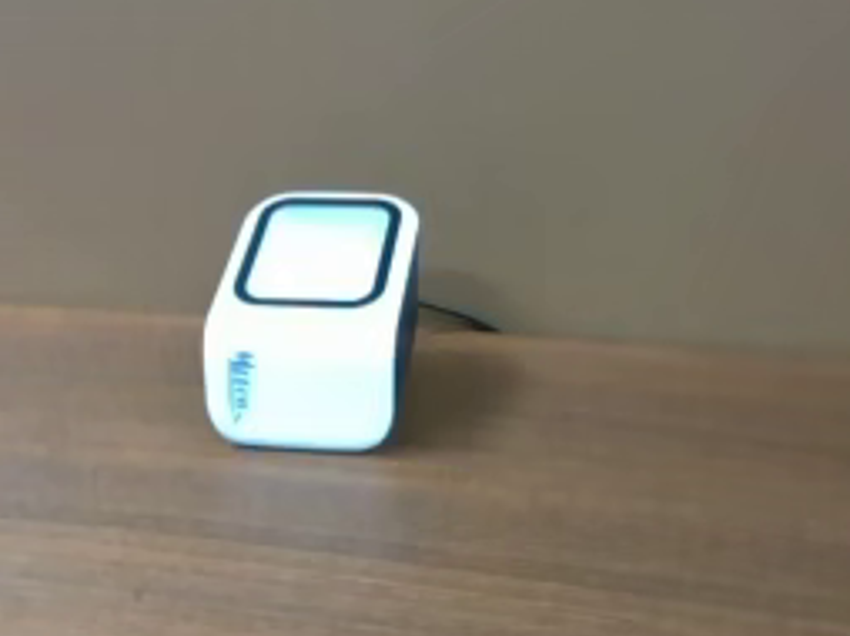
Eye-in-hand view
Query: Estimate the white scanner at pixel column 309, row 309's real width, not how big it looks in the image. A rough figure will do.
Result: Best guess: 9 cm.
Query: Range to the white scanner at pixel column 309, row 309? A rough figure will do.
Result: The white scanner at pixel column 309, row 309 sits about 49 cm away.
